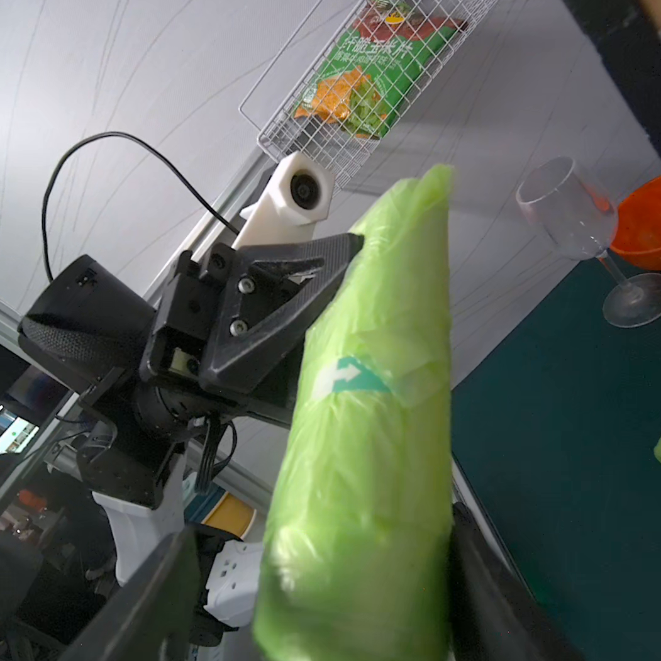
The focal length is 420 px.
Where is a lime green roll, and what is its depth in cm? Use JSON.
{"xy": [351, 627], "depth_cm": 7.9}
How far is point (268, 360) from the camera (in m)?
0.17
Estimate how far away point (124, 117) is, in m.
0.51
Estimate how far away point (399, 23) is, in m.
0.41
